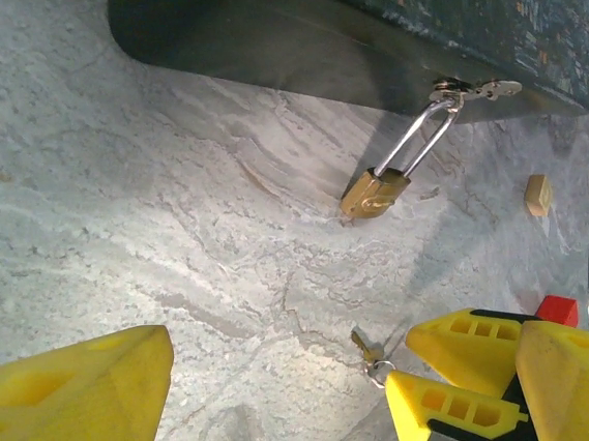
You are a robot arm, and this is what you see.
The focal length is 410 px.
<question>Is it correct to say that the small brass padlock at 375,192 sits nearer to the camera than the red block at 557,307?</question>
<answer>yes</answer>
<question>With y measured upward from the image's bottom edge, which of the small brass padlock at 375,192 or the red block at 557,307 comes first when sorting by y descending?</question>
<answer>the small brass padlock</answer>
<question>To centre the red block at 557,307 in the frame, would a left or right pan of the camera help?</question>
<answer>right</answer>
